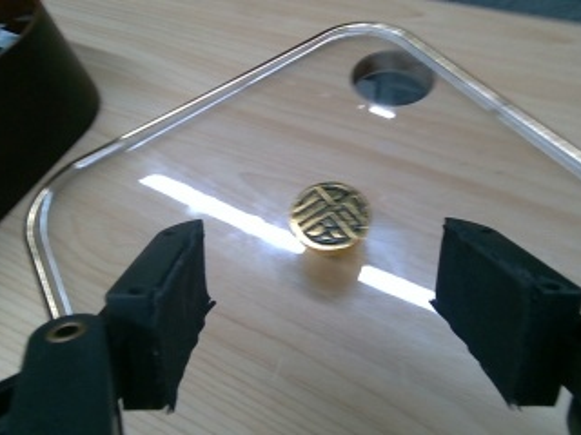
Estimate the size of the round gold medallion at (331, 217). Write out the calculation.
Physical size ≈ 3.2 cm
Endpoints: (291, 217), (369, 217)
Size in the image = 369 − 291 = 78 px
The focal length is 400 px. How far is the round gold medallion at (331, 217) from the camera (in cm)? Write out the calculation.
Depth = focal length × physical size ÷ size in the image = 400 × 3.2 ÷ 78 = 16.4 cm
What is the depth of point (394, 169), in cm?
20.5
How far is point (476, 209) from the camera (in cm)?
18.8
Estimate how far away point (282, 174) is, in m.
0.211
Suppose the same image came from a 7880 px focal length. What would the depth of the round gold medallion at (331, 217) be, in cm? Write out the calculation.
Depth = focal length × physical size ÷ size in the image = 7880 × 3.2 ÷ 78 = 323.3 cm
